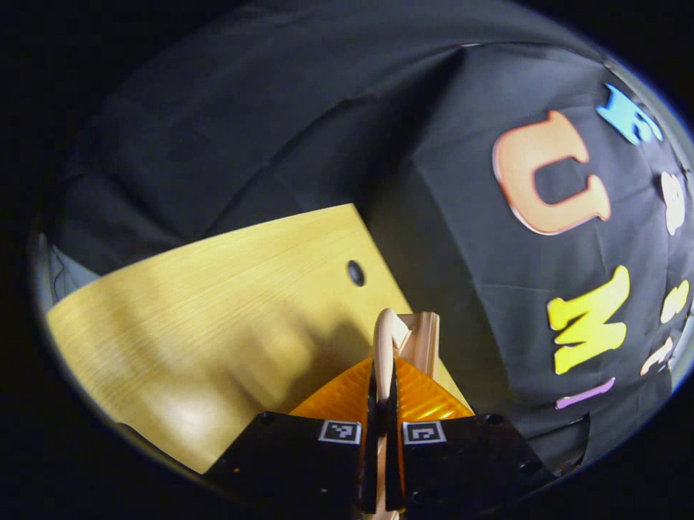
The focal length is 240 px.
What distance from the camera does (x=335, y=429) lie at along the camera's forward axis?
0.060 m

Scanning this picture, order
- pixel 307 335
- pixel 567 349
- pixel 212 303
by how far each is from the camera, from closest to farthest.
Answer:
pixel 212 303 → pixel 307 335 → pixel 567 349

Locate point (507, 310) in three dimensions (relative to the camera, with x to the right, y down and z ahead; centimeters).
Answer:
(34.9, 13.1, 40.6)

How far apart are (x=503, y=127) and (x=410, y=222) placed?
307 millimetres

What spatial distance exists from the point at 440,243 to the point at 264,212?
44.7cm

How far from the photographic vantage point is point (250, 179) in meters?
0.483

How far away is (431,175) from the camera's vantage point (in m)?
0.393

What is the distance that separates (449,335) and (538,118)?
2.017 ft

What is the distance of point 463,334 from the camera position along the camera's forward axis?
0.474m

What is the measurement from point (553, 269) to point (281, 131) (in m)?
0.651

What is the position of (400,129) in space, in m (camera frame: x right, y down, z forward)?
(0.094, -0.299, 0.383)

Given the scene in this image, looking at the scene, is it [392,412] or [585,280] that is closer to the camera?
[392,412]

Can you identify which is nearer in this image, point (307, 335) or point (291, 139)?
point (307, 335)

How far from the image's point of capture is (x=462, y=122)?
0.327m

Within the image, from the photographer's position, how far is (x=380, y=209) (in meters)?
0.466

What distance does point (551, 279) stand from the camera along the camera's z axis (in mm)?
341

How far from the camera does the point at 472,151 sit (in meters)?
0.343

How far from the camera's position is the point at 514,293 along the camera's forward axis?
0.389m

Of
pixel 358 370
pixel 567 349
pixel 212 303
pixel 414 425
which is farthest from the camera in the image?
pixel 567 349

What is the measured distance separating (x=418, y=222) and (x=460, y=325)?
290 mm

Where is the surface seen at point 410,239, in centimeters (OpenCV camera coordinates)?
(13.0, -4.9, 45.9)

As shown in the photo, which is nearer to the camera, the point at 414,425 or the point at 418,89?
the point at 414,425

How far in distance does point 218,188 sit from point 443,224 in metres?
0.521
